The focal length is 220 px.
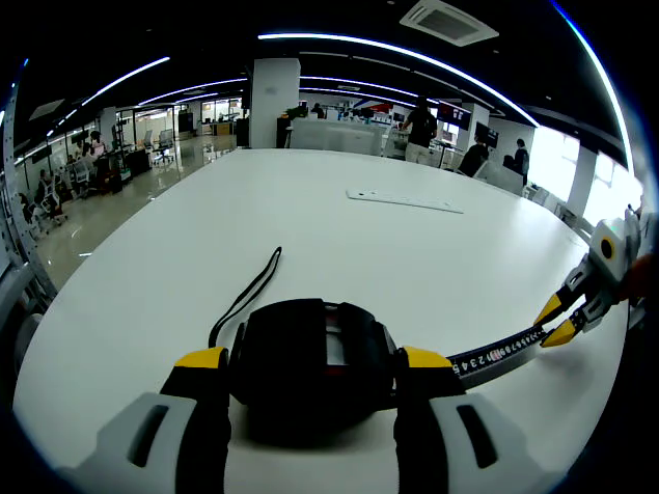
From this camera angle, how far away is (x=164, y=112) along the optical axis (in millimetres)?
3805

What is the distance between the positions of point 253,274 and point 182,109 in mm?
6805

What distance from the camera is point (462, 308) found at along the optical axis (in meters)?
0.209

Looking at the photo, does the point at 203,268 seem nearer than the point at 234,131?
Yes

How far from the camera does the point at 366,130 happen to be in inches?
38.04

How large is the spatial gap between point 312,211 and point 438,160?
3.455 metres

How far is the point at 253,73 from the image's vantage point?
12.516 feet

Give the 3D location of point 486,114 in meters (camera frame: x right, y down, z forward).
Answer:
(4.732, -3.960, 4.382)

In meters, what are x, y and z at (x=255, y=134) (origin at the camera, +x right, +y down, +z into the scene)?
(-1.738, -2.702, 4.540)

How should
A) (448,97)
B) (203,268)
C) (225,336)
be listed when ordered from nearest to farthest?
(225,336), (203,268), (448,97)

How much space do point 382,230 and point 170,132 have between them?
5.917 meters

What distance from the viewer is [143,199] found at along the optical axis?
206.7cm

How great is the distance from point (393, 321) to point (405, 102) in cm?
689.5

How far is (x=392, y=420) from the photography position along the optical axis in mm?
113

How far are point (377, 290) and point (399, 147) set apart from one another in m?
3.436

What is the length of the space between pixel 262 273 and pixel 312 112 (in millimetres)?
5850

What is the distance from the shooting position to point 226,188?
44.2 cm

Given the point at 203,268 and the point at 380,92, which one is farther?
the point at 380,92

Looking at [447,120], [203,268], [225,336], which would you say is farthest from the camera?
[447,120]

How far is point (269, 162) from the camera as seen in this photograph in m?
0.677

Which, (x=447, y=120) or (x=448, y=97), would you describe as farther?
(x=448, y=97)

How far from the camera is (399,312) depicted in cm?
20.1

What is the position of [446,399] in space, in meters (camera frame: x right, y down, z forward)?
(0.043, 0.055, 0.056)
